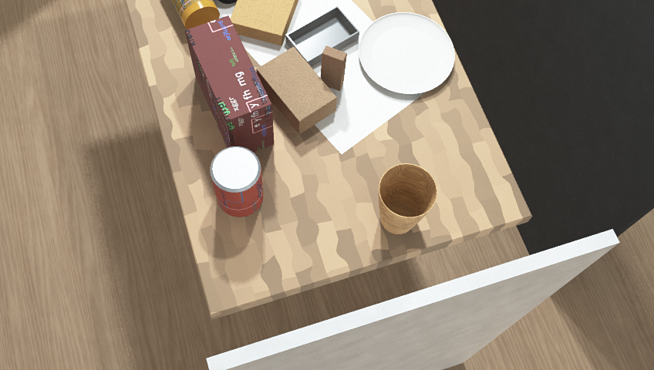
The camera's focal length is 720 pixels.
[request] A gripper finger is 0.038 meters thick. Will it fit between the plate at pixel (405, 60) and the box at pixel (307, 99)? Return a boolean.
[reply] True
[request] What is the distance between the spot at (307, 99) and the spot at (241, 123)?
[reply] 0.141 meters.
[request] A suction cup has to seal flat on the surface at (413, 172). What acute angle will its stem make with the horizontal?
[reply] 6°.
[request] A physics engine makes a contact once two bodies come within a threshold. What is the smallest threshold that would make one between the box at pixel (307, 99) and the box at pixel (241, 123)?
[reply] 0.019 meters.
